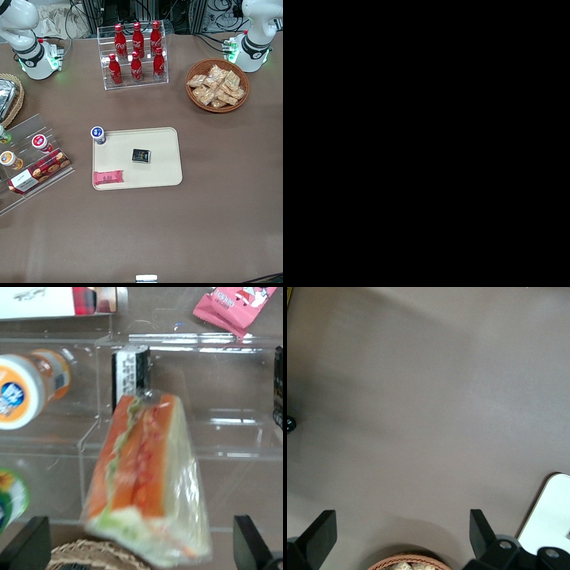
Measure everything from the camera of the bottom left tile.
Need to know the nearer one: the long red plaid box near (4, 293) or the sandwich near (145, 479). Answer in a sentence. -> Checking the long red plaid box near (4, 293) against the sandwich near (145, 479), the one with less depth is the sandwich.
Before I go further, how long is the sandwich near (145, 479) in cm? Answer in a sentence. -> The true length of the sandwich near (145, 479), not its pixel size, is 12.0 centimetres.
